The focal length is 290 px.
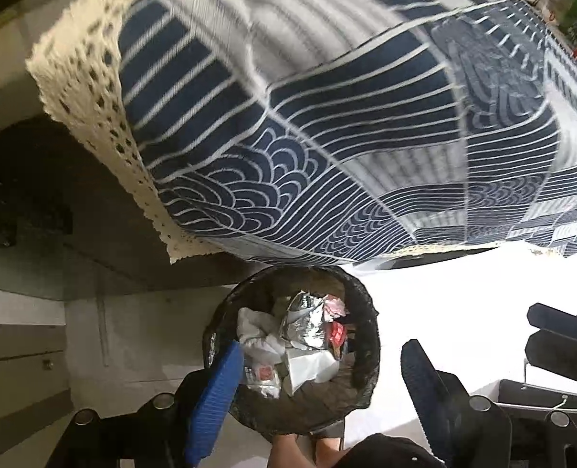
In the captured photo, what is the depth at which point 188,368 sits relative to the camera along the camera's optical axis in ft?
2.564

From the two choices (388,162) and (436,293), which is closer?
(388,162)

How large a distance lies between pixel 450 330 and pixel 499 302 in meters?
0.313

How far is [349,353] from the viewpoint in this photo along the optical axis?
0.434 m

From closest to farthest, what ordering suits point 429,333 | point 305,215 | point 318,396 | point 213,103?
point 213,103, point 305,215, point 318,396, point 429,333

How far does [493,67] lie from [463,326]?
1.101 metres

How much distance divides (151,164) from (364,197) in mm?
157

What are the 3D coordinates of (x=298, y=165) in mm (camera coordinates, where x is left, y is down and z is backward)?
(-4, -36, -152)

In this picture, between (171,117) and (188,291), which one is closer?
(171,117)

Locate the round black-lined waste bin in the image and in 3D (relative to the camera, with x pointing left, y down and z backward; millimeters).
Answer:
(292, 358), at (-3, 185, -413)

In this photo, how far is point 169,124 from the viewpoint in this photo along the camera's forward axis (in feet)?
0.311

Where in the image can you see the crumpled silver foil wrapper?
[304,324]

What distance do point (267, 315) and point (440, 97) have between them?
40.2cm

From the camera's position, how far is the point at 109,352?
736 millimetres

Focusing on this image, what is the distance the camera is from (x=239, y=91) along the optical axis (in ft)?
0.299

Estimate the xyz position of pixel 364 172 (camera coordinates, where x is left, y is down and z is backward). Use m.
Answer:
(-0.048, -0.040, -0.183)

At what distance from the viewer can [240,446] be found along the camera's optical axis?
76.1 cm

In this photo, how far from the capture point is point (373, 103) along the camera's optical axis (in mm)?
109

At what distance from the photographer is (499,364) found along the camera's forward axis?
930mm
